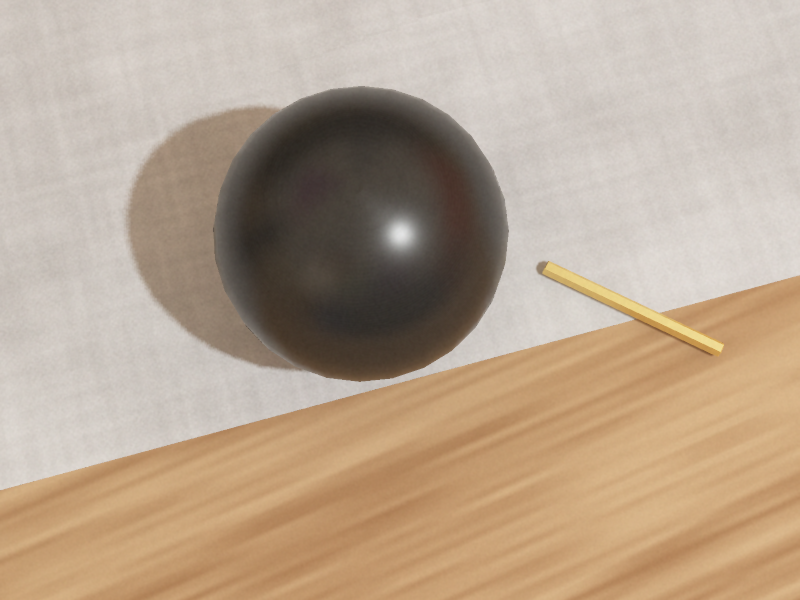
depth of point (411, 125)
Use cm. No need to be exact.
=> Around 25cm
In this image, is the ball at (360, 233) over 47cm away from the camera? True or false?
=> False
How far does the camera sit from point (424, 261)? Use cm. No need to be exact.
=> Around 24cm
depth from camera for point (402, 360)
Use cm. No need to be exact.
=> Around 26cm
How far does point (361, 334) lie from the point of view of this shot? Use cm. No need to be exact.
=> Around 25cm
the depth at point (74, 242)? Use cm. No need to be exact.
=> Around 31cm
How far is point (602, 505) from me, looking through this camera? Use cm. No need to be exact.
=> Around 29cm
